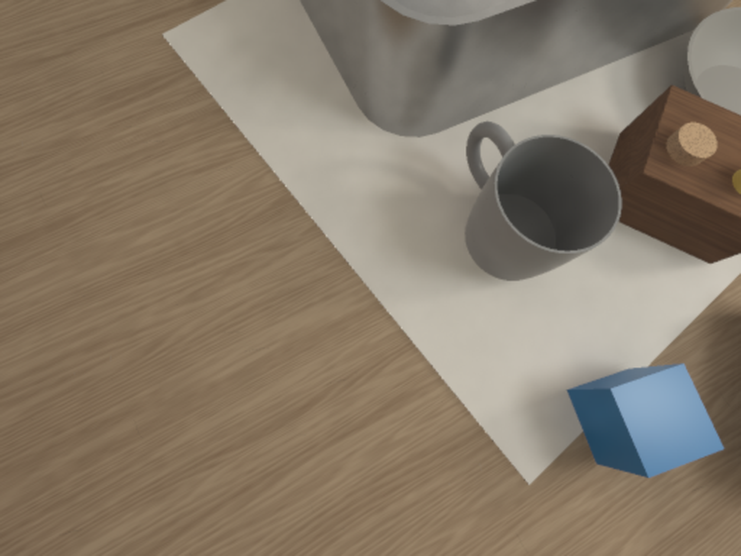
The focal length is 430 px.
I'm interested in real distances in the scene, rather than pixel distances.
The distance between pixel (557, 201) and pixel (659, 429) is 15.6 centimeters.
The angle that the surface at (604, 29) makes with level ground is 90°.
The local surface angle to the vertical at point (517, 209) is 90°.
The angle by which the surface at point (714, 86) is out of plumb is 90°.
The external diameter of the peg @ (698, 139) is 2.6 centimeters.
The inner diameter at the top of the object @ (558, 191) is 7.2 centimeters.
